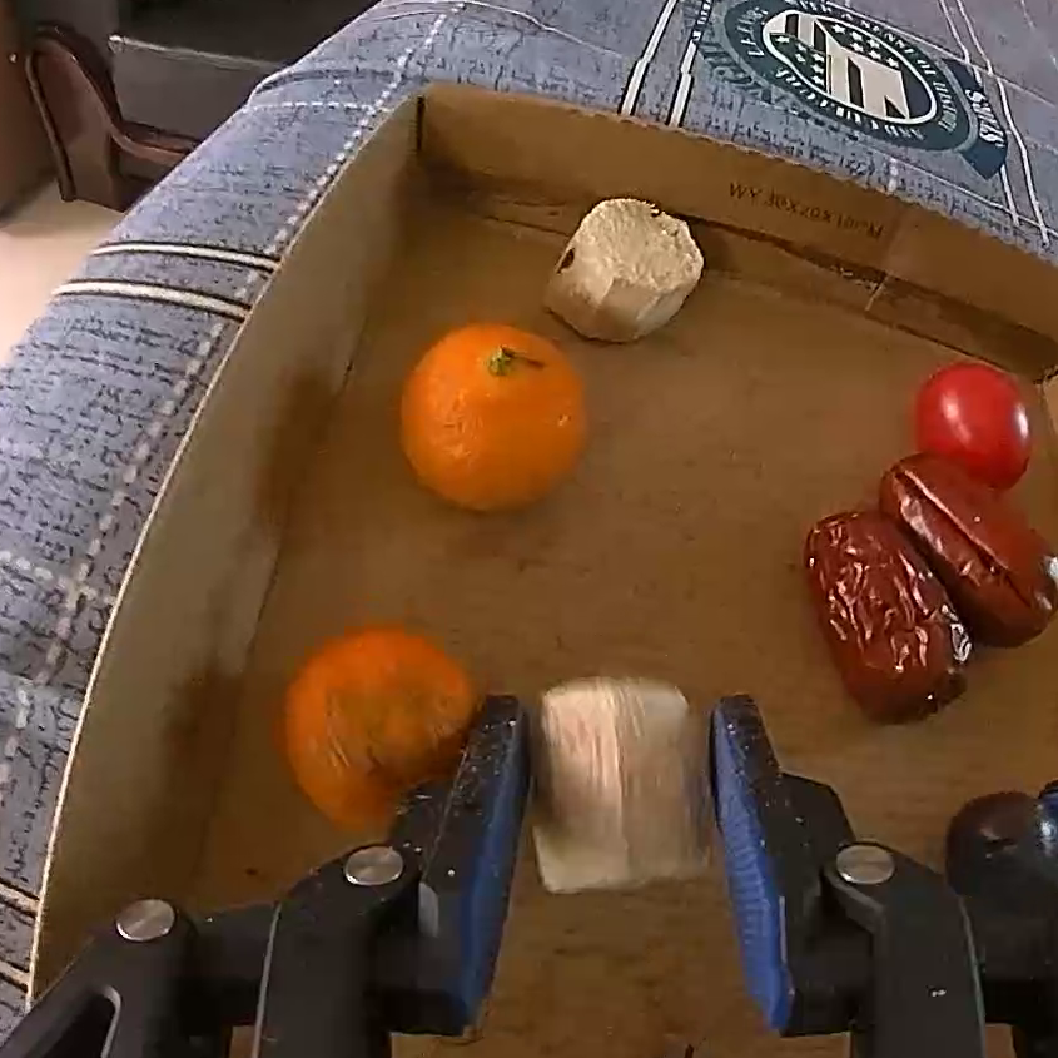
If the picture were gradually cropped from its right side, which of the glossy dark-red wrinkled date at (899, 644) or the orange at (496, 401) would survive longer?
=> the orange
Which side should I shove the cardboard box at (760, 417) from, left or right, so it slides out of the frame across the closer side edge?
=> left
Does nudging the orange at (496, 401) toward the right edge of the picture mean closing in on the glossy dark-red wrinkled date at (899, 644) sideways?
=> yes
